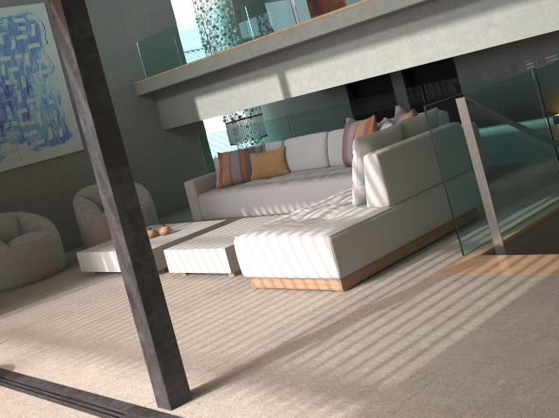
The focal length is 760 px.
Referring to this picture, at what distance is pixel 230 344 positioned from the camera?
4.46m

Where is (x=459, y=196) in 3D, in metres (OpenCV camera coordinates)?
(1.15, -0.08, 4.91)

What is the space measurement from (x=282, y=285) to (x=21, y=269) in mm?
4116

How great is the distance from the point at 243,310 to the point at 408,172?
4.72 feet

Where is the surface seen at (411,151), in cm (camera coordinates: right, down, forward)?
(91, -40, 526)

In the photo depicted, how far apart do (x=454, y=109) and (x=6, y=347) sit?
145 inches

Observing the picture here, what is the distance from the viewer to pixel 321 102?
11.0 m

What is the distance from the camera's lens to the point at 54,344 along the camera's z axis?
5.57 m

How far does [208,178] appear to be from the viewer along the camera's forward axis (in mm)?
8962

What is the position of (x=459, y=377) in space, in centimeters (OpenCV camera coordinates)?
(72, 67, 320)

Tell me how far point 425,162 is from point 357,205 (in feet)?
1.84

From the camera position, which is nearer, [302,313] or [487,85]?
[302,313]

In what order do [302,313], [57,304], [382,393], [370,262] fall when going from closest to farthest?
[382,393] < [302,313] < [370,262] < [57,304]

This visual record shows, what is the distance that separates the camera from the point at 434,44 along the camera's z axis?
724 centimetres

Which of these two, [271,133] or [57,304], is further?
[271,133]

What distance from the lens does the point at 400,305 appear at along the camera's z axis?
169 inches

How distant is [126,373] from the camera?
4459 mm

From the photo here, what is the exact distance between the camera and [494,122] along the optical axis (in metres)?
5.22

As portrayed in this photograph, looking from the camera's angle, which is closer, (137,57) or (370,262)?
(370,262)

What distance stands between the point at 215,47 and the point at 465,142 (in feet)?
17.4

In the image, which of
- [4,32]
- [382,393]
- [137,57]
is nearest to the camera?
[382,393]

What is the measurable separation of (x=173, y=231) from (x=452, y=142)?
137 inches

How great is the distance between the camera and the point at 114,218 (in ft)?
11.9
